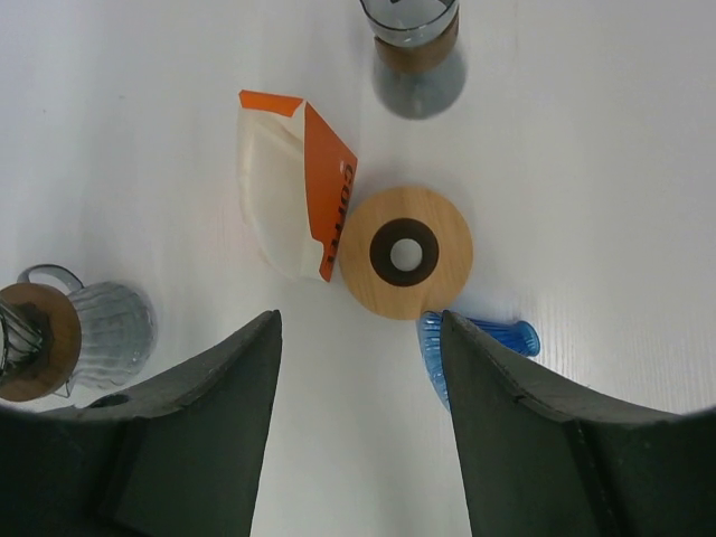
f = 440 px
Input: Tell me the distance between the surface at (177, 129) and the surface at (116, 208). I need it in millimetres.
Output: 110mm
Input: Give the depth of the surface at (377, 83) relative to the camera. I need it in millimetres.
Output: 430mm
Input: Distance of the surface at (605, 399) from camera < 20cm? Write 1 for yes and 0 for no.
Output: 1
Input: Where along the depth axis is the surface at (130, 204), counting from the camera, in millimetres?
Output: 476mm
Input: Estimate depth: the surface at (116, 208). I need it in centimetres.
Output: 48cm
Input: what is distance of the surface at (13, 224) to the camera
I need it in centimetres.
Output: 51cm
